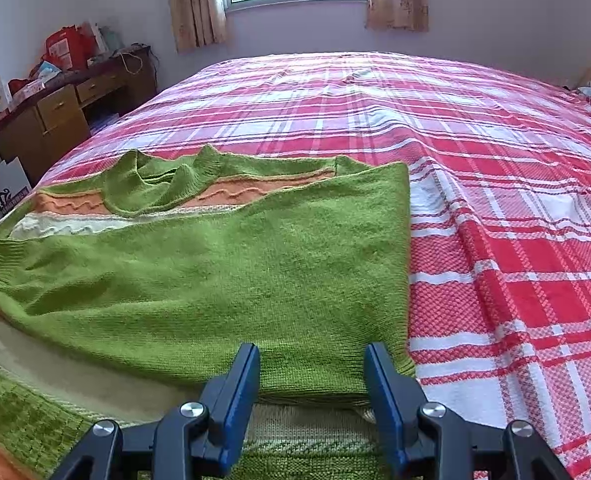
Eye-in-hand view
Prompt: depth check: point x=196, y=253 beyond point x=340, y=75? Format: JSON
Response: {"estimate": false}

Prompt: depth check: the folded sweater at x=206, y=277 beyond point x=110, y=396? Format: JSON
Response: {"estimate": true}

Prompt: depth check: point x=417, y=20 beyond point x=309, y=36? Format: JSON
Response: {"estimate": false}

